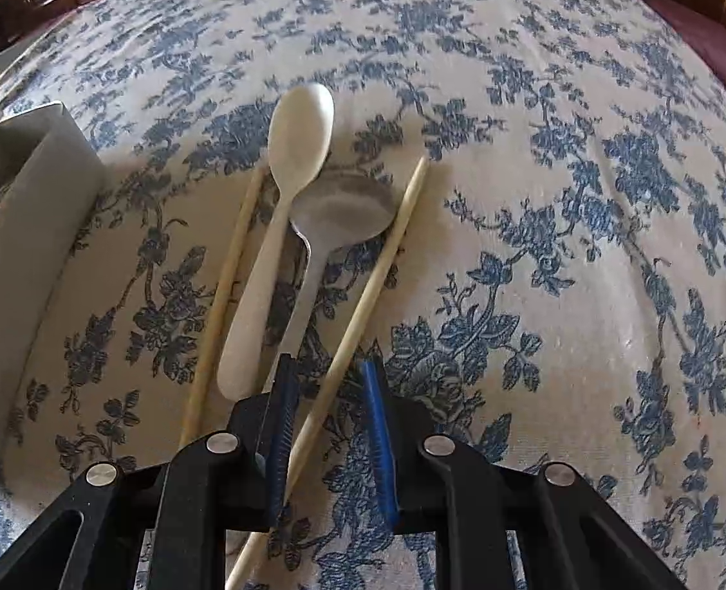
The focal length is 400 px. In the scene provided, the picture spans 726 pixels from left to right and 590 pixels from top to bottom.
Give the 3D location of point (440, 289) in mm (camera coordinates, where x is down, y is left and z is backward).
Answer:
(-2, -29, -148)

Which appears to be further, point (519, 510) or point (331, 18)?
point (331, 18)

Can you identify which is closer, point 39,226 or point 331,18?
point 39,226

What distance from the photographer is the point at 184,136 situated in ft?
0.672

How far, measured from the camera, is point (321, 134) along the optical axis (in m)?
0.175

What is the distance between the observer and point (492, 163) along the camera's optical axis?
0.177 meters

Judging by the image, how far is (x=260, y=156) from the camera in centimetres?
19.0

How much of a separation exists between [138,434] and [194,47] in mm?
304

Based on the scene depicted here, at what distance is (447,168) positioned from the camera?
0.177 metres

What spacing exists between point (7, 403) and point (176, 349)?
9.9 centimetres

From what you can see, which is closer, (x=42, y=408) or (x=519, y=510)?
(x=519, y=510)

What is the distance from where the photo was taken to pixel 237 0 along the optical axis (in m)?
0.320

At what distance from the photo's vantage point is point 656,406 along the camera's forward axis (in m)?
0.118

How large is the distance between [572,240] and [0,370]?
26.3 centimetres

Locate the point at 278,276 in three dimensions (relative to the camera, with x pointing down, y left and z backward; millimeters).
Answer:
(-7, 33, -154)

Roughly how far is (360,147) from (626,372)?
15.8 centimetres

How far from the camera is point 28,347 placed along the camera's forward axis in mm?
140
